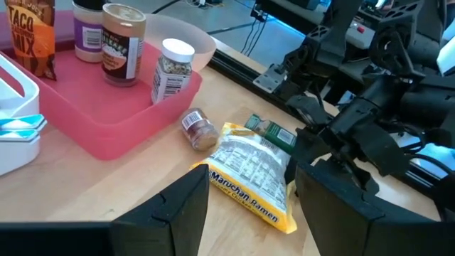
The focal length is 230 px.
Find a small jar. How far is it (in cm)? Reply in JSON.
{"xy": [173, 71], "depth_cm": 32.0}
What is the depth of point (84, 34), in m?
0.367
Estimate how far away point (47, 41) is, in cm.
30.1
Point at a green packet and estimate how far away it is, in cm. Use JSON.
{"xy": [264, 127], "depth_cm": 36.7}
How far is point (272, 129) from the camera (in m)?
0.367
